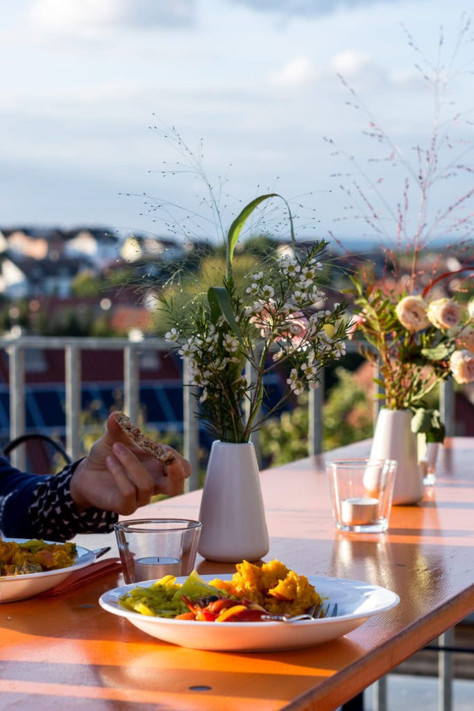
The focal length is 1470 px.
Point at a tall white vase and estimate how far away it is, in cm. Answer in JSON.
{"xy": [233, 505], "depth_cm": 157.8}
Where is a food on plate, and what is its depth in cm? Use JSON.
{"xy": [227, 596], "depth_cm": 126.7}
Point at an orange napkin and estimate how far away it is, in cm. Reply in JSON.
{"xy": [85, 575], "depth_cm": 147.0}
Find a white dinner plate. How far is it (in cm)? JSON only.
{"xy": [263, 632], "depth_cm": 120.3}
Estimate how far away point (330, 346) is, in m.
1.55
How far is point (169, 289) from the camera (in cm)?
157.9
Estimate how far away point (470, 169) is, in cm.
194.7
